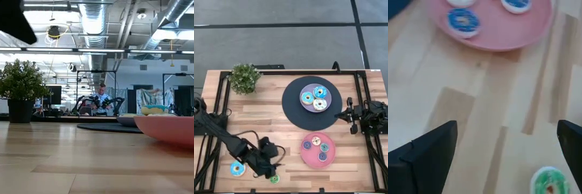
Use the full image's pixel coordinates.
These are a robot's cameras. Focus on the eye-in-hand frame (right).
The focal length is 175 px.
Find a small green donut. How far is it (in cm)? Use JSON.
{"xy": [550, 181], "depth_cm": 21.0}
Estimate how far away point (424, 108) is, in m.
0.224
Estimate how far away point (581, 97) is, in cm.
28.1
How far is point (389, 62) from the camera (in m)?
0.232
